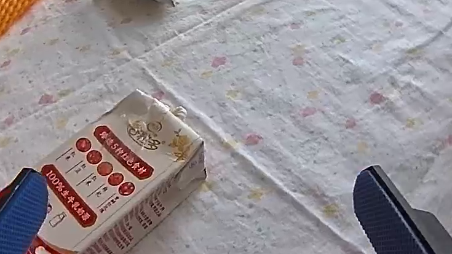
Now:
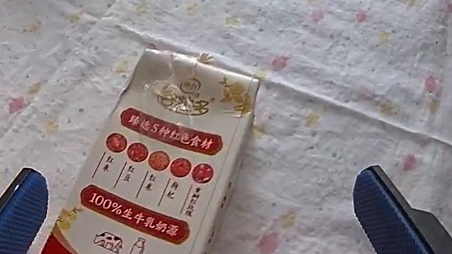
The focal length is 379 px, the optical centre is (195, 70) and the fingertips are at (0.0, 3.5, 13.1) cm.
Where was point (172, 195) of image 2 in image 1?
[99, 194]
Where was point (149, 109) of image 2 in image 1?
[118, 131]
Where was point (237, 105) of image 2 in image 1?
[177, 152]
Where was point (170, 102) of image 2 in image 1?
[134, 132]
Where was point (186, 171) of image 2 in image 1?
[117, 183]
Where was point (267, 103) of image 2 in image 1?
[225, 167]
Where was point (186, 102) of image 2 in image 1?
[145, 137]
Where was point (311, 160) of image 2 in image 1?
[237, 225]
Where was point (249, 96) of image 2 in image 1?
[189, 149]
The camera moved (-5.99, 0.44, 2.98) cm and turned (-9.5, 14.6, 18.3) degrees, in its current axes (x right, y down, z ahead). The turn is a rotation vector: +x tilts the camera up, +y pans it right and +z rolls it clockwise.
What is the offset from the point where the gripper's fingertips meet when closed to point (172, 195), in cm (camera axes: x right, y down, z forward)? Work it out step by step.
Same point in image 1: (99, 194)
Lens distortion: noticeable, but triangulation still works here
Corrected for the turn = (99, 194) rotated by (9.5, -14.6, -18.3) degrees = (34, 176)
Parallax in x = 34 − 172 = -138 px
Pixels from centre = 34 − 195 = -161 px
Depth = (focal length × move right − pixels from centre × move ahead) ÷ parallax = (379 × (-5.99) − (-161) × 2.98) ÷ (-138) = (-2270.21 − (-479.78)) ÷ (-138) = -1790.43 ÷ (-138) = 13.0 cm
Right of the camera ≈ -0.8 cm
Down from the camera ≈ 4.5 cm
From the fingertips = (right, down, depth) − fingertips = (-0.8, 4.5, 13.0) − (0.0, 3.5, 13.1) = (-0.8, 1.0, -0.1) cm
Between the fingers? yes
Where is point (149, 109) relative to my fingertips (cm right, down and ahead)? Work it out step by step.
Same point in image 1: (118, 131)
Lens distortion: small
Corrected for the turn = (118, 131) rotated by (9.5, -14.6, -18.3) degrees = (29, 109)
Parallax in x = 29 − 149 = -120 px
Pixels from centre = 29 − 195 = -166 px
Depth = (focal length × move right − pixels from centre × move ahead) ÷ parallax = (379 × (-5.99) − (-166) × 2.98) ÷ (-120) = (-2270.21 − (-494.68)) ÷ (-120) = -1775.53 ÷ (-120) = 14.8 cm
Right of the camera = (x − centre x) × depth ÷ focal length = (149 − 195) × 14.8 ÷ 379 = -1.8 cm
Down from the camera = (y − centre y) × depth ÷ focal length = (109 − 70) × 14.8 ÷ 379 = 1.5 cm
From the fingertips = (right, down, depth) − fingertips = (-1.8, 1.5, 14.8) − (0.0, 3.5, 13.1) = (-1.8, -2.0, 1.7) cm
Between the fingers? no
